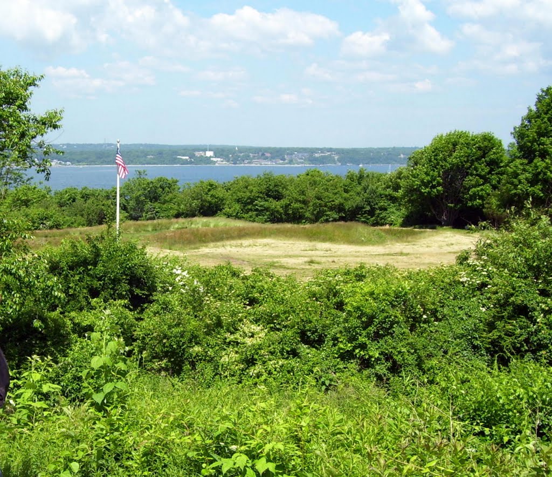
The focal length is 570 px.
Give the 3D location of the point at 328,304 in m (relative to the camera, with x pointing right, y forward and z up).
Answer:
(1.01, 11.17, -1.29)

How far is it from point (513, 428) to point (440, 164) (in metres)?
45.0

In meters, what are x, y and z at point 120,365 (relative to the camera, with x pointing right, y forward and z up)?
(-1.52, 5.61, -1.24)

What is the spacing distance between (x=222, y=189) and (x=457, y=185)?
100 feet

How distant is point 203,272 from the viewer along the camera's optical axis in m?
13.1

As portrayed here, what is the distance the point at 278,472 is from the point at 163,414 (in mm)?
1698

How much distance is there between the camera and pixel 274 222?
64125 mm

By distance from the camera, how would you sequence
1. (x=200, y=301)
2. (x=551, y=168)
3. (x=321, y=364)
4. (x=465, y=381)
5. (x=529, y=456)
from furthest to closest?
(x=551, y=168), (x=200, y=301), (x=321, y=364), (x=465, y=381), (x=529, y=456)

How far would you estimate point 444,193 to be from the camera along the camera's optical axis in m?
49.8

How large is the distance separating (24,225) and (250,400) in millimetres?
4722

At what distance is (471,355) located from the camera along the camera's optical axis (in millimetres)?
9711

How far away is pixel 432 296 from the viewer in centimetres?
1110

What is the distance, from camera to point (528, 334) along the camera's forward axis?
9.86 metres

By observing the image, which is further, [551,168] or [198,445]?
[551,168]

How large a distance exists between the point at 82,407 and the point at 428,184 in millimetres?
46366

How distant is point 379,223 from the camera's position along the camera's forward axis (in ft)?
200

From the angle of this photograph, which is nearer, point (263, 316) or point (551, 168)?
point (263, 316)

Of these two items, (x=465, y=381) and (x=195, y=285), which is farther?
(x=195, y=285)

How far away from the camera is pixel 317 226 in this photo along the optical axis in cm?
3800

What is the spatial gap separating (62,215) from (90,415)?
58.2 metres

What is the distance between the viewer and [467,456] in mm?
4625

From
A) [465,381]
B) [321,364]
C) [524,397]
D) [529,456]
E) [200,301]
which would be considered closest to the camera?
[529,456]

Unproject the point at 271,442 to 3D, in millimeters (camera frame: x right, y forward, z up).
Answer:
(-36, 4469, -1585)
